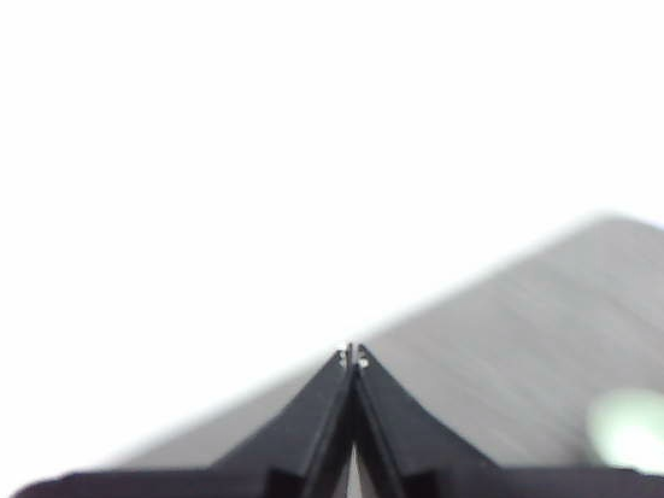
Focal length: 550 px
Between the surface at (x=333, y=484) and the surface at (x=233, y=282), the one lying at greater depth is the surface at (x=233, y=282).
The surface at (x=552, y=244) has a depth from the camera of 115.1 cm.
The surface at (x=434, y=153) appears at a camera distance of 91.2 cm.
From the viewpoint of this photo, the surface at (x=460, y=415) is 77.9 cm away.
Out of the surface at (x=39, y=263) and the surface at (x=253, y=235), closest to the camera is the surface at (x=39, y=263).
